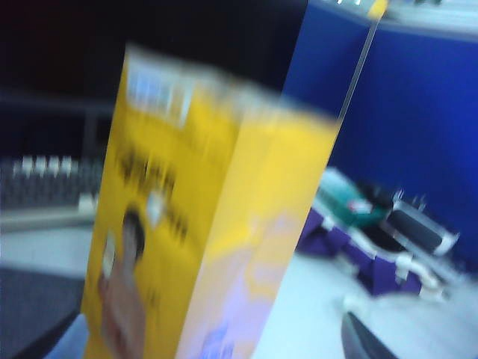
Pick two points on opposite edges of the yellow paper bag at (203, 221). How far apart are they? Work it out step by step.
Real span: about 16.8 cm
Opposite edges: (98, 201), (297, 240)
Span in pixels = sqrt((297 - 98)^2 + (240 - 201)^2) = 203 px
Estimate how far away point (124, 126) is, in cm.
24.5
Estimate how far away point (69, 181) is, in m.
0.55
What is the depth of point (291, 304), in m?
0.48
